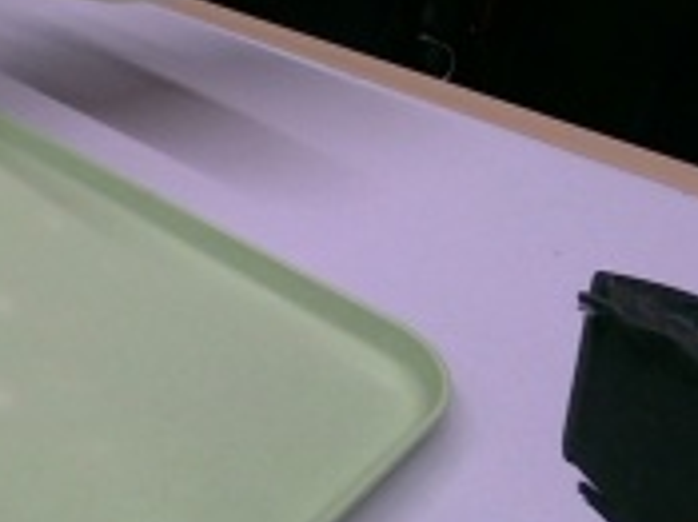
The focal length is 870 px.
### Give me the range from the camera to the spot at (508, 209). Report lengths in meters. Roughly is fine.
About 0.44m

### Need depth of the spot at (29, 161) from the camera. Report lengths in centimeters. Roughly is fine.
About 38cm

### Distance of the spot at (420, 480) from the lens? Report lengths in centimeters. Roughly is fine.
About 27cm

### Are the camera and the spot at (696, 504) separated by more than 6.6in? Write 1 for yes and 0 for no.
0

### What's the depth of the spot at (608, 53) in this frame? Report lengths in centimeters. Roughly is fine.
About 179cm

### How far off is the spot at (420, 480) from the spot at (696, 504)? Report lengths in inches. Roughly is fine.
About 8in

